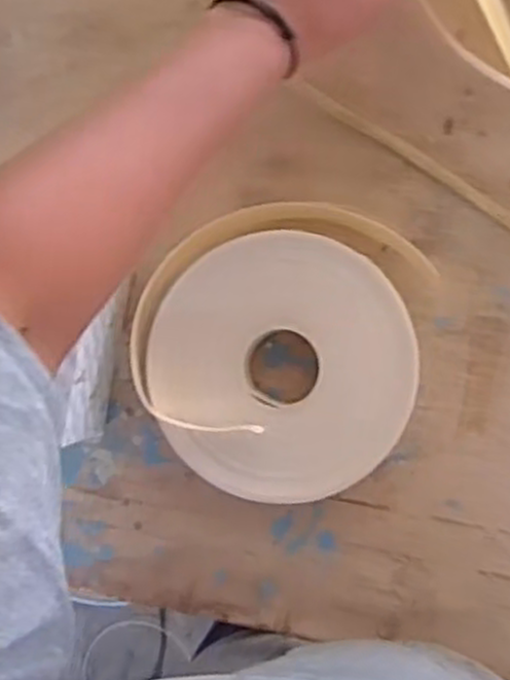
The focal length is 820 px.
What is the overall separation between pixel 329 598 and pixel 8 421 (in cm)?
36.2

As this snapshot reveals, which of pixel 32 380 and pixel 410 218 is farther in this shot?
pixel 410 218

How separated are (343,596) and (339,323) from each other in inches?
8.09

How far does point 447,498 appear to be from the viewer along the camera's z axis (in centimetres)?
57.2

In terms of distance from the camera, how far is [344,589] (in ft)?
1.942

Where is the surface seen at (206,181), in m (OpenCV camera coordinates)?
(-0.032, -0.106, 0.570)

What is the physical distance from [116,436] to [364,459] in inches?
7.32

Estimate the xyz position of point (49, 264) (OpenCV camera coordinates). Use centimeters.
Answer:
(-8.7, -3.1, 35.8)

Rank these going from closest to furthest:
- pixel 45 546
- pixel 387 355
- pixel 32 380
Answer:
pixel 45 546 < pixel 32 380 < pixel 387 355

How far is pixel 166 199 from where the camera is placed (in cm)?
41.9

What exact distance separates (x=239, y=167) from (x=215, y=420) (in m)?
0.175

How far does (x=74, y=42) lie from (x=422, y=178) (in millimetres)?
261

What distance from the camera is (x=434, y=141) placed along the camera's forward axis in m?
0.576

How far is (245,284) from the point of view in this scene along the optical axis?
0.551m

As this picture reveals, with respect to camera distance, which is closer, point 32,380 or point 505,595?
point 32,380

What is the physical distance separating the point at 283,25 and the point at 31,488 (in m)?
0.281

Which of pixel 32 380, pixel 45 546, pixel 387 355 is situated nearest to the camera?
pixel 45 546

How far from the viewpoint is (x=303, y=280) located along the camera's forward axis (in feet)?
1.794

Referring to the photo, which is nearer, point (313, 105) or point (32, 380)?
point (32, 380)

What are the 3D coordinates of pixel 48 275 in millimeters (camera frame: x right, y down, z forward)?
(-87, -27, 358)

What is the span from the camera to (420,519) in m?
0.576

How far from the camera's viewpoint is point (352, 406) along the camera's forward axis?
21.38 inches

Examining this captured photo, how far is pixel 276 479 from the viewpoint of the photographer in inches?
21.43
